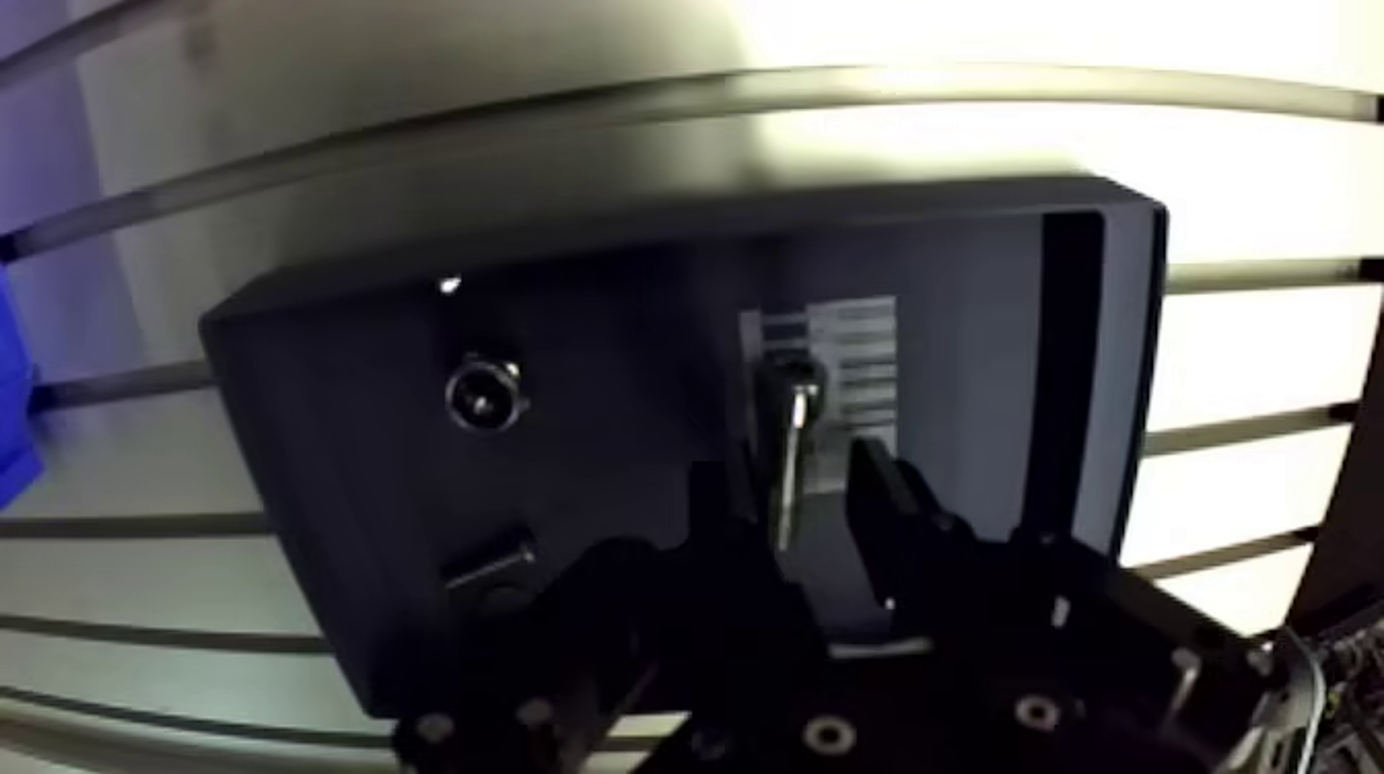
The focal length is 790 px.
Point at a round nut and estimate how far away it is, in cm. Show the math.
Position in the image: (487, 392)
Edge pixels: (445, 395), (524, 395)
Apparent size = 524 − 445 = 79 px
Real size ≈ 1.8 cm
Distance = focal length × real size / apparent size = 790 × 1.8 / 79 = 18.0 cm
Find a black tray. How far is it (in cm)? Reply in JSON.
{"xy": [309, 474], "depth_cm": 18.5}
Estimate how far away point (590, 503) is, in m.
0.198
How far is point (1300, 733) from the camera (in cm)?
23.9
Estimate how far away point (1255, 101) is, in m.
0.157
